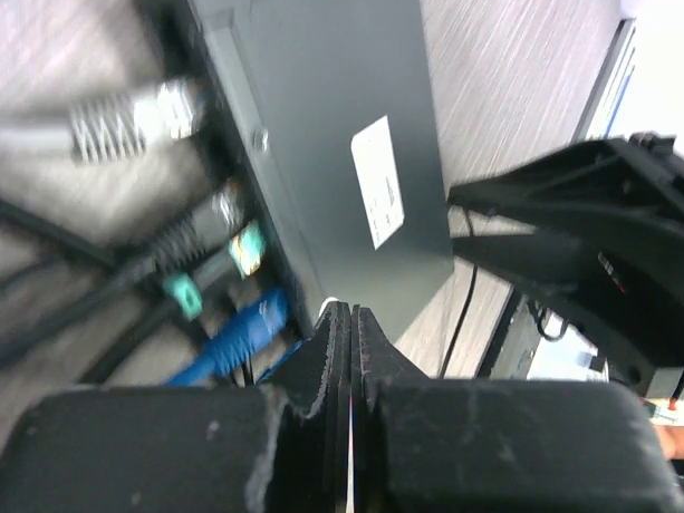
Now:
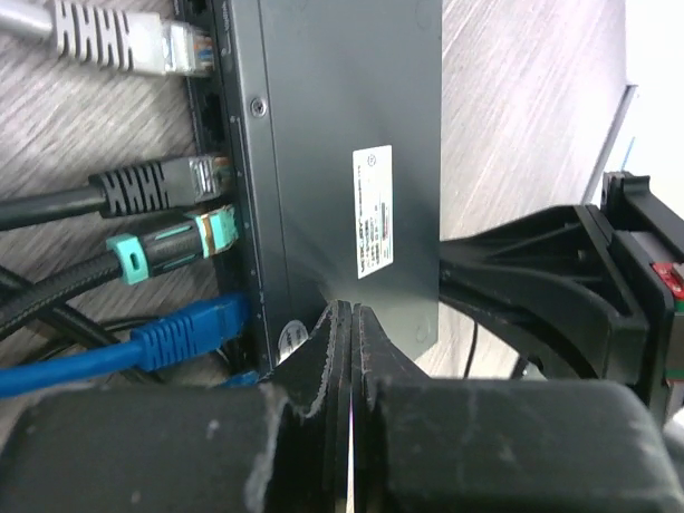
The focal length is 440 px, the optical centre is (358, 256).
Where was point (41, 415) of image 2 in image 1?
on the gripper
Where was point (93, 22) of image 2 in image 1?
moved
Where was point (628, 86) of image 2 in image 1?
[623, 20]
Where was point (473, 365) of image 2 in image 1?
[454, 312]
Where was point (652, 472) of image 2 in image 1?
on the gripper
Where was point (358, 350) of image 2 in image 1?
on the gripper
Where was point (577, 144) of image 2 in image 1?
[565, 79]
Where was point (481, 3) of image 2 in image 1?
out of view
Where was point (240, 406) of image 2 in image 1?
on the gripper
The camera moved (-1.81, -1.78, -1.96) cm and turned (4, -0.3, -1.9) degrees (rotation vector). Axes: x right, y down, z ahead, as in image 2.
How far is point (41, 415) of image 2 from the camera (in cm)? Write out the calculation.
Same point in image 1: it moves with the camera, so can't triangulate
Depth ≈ 3.3 cm
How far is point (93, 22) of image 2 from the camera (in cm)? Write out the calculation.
Same point in image 1: it moved, so can't triangulate
Depth ≈ 8.9 cm
